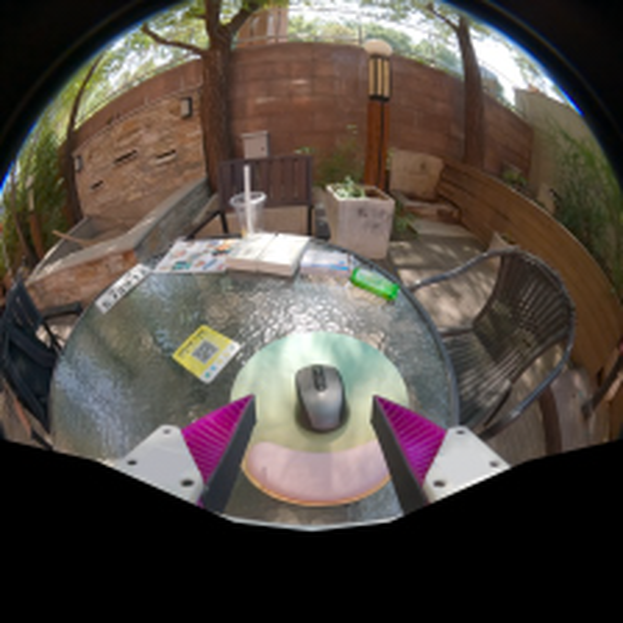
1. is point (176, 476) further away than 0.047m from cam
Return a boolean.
true
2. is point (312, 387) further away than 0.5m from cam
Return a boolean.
false
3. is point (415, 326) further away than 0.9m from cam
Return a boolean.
false
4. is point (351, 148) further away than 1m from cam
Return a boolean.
true
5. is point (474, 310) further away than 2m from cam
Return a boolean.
false
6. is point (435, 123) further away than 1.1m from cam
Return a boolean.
true
